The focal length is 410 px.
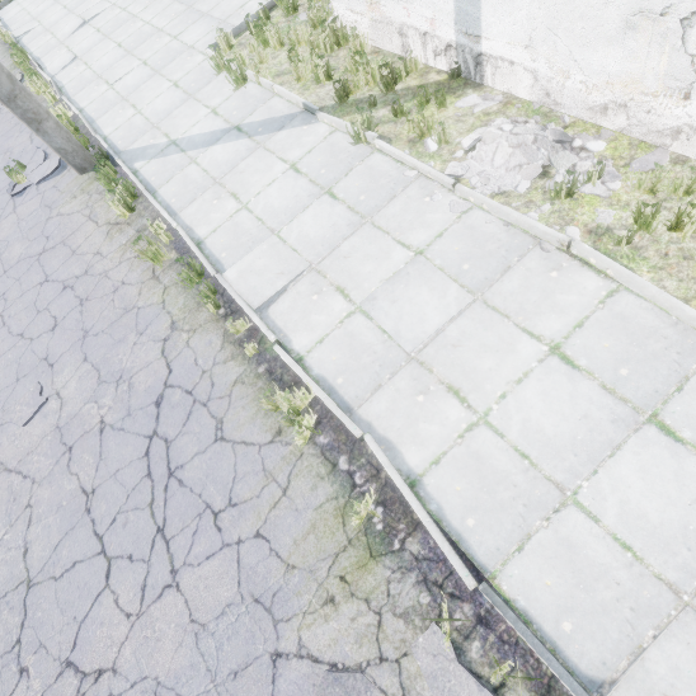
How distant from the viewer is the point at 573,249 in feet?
14.4

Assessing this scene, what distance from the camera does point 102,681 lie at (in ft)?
12.8

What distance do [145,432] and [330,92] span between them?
6.40 m

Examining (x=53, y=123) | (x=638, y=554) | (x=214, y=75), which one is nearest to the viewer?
(x=638, y=554)

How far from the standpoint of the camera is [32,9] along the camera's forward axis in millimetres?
16144

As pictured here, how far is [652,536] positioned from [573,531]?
1.85 feet

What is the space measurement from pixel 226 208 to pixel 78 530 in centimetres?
496

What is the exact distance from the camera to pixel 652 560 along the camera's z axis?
9.81ft

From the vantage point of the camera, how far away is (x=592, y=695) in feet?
9.02

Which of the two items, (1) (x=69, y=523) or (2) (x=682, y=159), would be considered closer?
(2) (x=682, y=159)

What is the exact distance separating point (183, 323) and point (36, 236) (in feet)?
15.8

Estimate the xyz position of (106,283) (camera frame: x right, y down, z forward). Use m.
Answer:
(-3.94, -1.03, 6.87)

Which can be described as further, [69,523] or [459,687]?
[69,523]

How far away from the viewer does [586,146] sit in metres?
5.03

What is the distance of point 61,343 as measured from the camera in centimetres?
652

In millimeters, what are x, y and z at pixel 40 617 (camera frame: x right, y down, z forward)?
(-3352, 2956, 4444)

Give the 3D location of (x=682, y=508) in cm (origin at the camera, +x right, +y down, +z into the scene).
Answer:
(267, 128, 308)

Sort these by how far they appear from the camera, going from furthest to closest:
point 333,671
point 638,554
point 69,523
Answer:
point 69,523 → point 333,671 → point 638,554

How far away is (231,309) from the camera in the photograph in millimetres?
5695

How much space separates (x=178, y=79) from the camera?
954cm

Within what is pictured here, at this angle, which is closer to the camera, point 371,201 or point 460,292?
point 460,292

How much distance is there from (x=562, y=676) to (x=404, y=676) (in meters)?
1.19

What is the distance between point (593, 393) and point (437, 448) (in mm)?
1543
